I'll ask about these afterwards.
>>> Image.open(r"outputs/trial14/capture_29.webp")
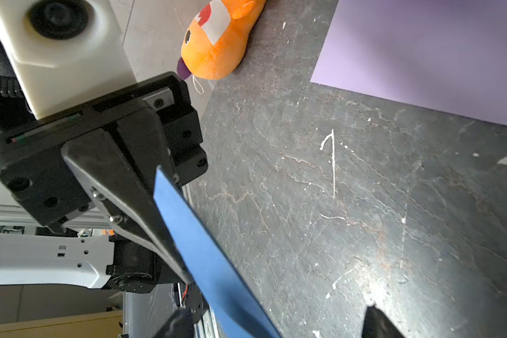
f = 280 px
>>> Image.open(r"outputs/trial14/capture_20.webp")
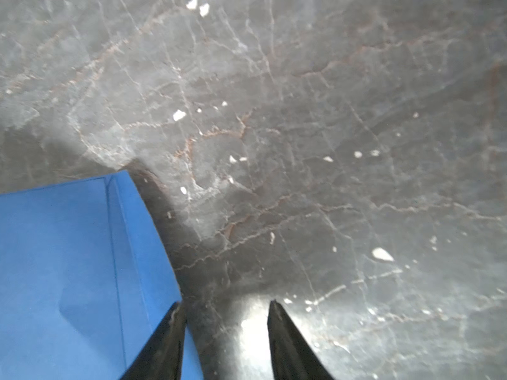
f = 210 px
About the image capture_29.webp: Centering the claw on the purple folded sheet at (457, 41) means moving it 13.4 centimeters to the right and 6.9 centimeters up.
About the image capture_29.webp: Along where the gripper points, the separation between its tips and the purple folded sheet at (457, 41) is 16.8 centimeters.
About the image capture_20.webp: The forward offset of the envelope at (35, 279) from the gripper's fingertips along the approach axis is 0.7 centimeters.
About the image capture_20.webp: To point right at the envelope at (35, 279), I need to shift 8.9 centimeters to the left and 1.0 centimeters up.
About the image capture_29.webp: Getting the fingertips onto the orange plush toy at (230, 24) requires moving 8.5 centimeters to the left, 7.3 centimeters up and 42.3 centimeters forward.
